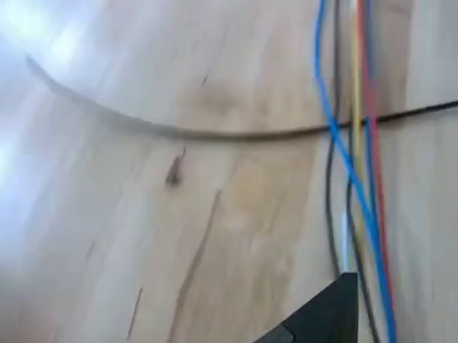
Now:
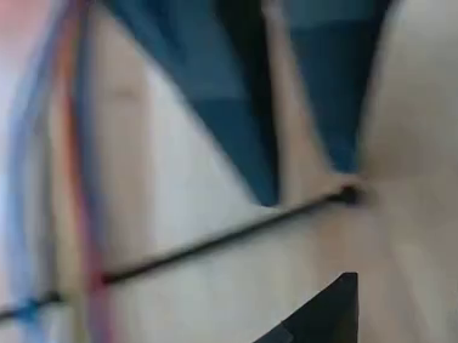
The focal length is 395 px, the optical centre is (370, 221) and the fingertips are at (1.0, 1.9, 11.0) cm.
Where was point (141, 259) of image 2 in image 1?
[399, 111]
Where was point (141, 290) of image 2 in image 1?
[397, 131]
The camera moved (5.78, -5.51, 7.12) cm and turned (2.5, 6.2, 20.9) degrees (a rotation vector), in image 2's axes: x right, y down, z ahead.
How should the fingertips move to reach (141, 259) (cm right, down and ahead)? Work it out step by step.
Match in image 1: (399, 111)
Lens distortion: small
With the camera's turn undone = (399, 111) rotated by (-2.5, -6.2, -20.9) degrees = (319, 133)
Parallax in x = 319 − 141 = 178 px
Pixels from centre = 319 − 370 = -51 px
Depth = (focal length × move right − pixels from centre × move ahead) ÷ parallax = (395 × 5.78 − (-51) × 7.12) ÷ 178 = (2283.1 − (-363.12)) ÷ 178 = 2646.22 ÷ 178 = 14.9 cm
Right of the camera = (x − centre x) × depth ÷ focal length = (141 − 370) × 14.9 ÷ 395 = -8.6 cm
Down from the camera = (y − centre y) × depth ÷ focal length = (259 − 221) × 14.9 ÷ 395 = 1.4 cm
Offset = (right, down, depth) − fingertips = (-8.6, 1.4, 14.9) − (1.0, 1.9, 11.0) = (-9.6, -0.5, 3.9) cm
Between the fingers? no
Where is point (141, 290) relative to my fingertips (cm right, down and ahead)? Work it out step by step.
Match in image 1: (397, 131)
Lens distortion: small
With the camera's turn undone = (397, 131) rotated by (-2.5, -6.2, -20.9) degrees = (325, 152)
Parallax in x = 325 − 141 = 184 px
Pixels from centre = 325 − 370 = -45 px
Depth = (focal length × move right − pixels from centre × move ahead) ÷ parallax = (395 × 5.78 − (-45) × 7.12) ÷ 184 = (2283.1 − (-320.4)) ÷ 184 = 2603.5 ÷ 184 = 14.1 cm
Right of the camera = (x − centre x) × depth ÷ focal length = (141 − 370) × 14.1 ÷ 395 = -8.2 cm
Down from the camera = (y − centre y) × depth ÷ focal length = (290 − 221) × 14.1 ÷ 395 = 2.5 cm
Offset = (right, down, depth) − fingertips = (-8.2, 2.5, 14.1) − (1.0, 1.9, 11.0) = (-9.2, 0.6, 3.1) cm
Between the fingers? no
